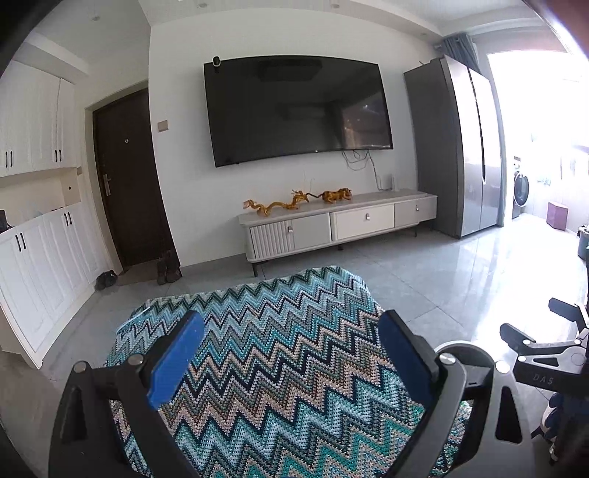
Question: Ranking the surface at 339,376 and the surface at 196,151 by distance from the camera, which comes out farther?
Answer: the surface at 196,151

Question: For the log: distance between the surface at 199,116 and the surface at 305,245? Give it in metres. A rough figure will do.
Answer: 1.3 m

Question: What distance is there between the surface at 339,376 and the surface at 299,232? Give it in metres. A rough figure will do.
Answer: 1.3 m

Question: Give me the direct distance from the surface at 479,262 to the surface at 452,145. Give it in metres. A rough figure will do.
Answer: 1.0 m

Question: Tell me the distance from the camera to the surface at 199,116. Give it in metres. A rough figure will do.
Answer: 1.4 m

Question: Distance from camera to the surface at 299,232: does it exceed 0.98 m? Return a boolean.
Answer: true

